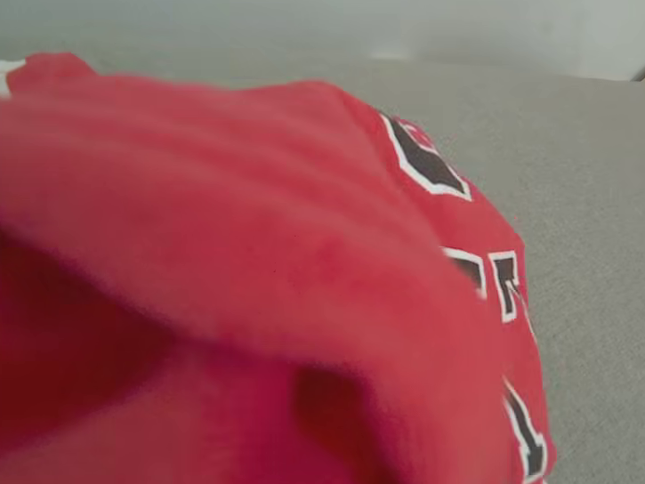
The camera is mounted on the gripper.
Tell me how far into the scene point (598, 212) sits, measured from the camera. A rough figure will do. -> Roughly 26 cm from the viewpoint.
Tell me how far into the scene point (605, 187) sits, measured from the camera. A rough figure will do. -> Roughly 28 cm from the viewpoint.
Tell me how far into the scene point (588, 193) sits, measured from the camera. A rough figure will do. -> Roughly 27 cm from the viewpoint.
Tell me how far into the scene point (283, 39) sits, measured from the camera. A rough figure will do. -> Roughly 54 cm from the viewpoint.
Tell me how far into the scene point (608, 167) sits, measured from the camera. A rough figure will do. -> Roughly 29 cm from the viewpoint.
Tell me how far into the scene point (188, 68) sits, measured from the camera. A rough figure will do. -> Roughly 23 cm from the viewpoint.
